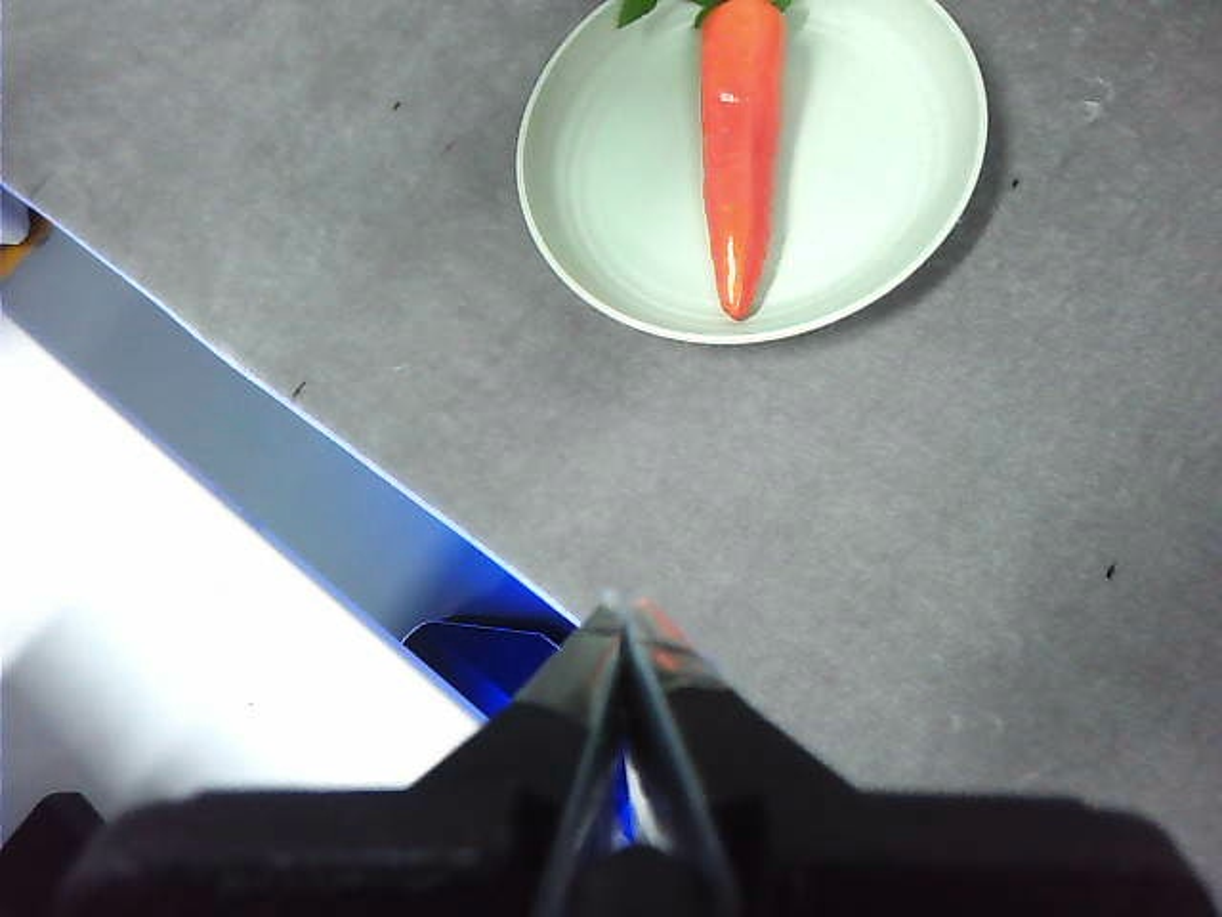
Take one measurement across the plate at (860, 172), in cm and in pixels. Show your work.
True size ≈ 19.3 cm
Opposite edges: (516, 172), (978, 172)
Size in pixels = 978 - 516 = 462 px
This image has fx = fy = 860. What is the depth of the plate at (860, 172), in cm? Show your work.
Distance from the camera = focal length · true size / size in pixels = 860 · 19.3 / 462 = 35.9 cm
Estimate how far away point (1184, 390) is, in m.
0.321
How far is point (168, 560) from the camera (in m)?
0.428
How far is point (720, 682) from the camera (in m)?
0.103
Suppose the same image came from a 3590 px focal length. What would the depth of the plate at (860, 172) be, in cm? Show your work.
Distance from the camera = focal length · true size / size in pixels = 3590 · 19.3 / 462 = 150.0 cm
